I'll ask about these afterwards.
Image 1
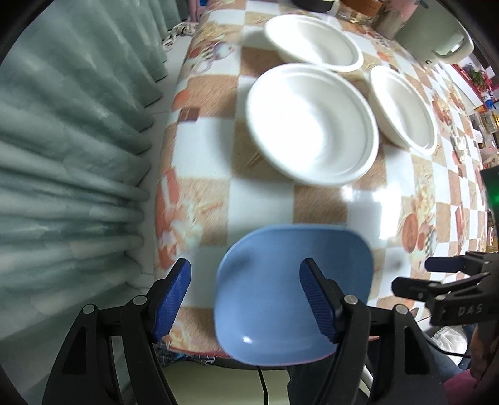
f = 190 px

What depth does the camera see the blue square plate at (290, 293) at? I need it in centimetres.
14.7 cm

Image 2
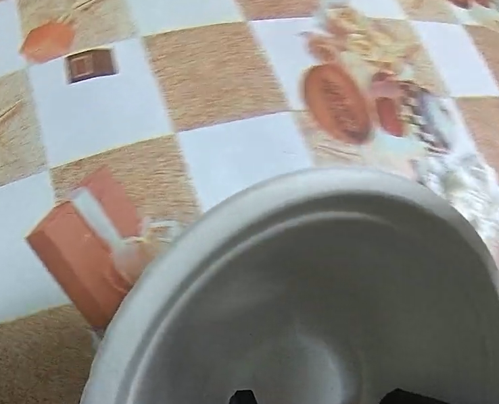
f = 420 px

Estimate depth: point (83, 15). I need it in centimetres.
17.8 cm

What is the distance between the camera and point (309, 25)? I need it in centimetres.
19.9 cm

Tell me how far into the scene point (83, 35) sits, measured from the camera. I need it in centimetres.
17.5 cm

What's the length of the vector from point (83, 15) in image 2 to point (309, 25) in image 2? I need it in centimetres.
10.9 cm

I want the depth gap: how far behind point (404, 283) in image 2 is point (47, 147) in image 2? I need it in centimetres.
2.5 cm

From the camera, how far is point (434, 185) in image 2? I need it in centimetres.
18.9 cm

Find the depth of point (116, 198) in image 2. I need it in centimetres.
15.8 cm

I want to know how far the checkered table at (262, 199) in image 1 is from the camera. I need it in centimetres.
15.8 cm

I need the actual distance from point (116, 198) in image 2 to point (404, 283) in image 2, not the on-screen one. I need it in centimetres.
11.0 cm

